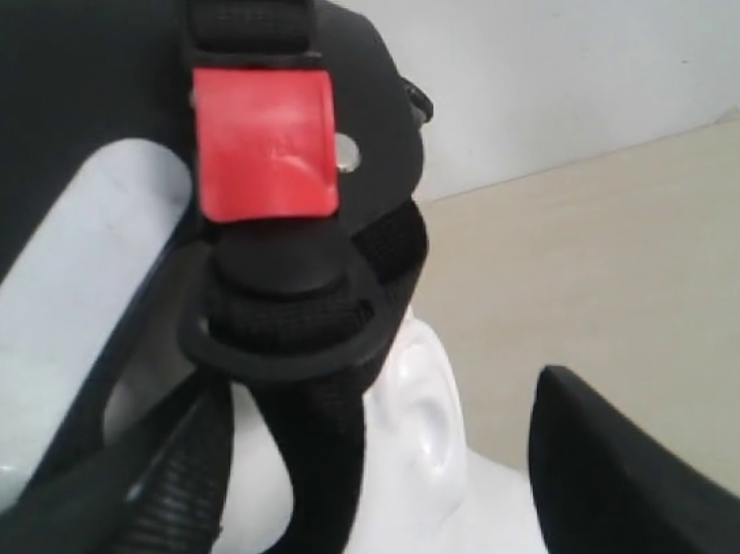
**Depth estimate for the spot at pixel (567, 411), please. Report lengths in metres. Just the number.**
0.100

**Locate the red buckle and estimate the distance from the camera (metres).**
(260, 138), 0.104 m

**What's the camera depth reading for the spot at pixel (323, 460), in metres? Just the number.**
0.112

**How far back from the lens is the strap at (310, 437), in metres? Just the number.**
0.109

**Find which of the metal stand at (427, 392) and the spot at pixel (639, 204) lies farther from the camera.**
Not visible.

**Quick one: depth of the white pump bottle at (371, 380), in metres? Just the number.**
No white pump bottle in view.

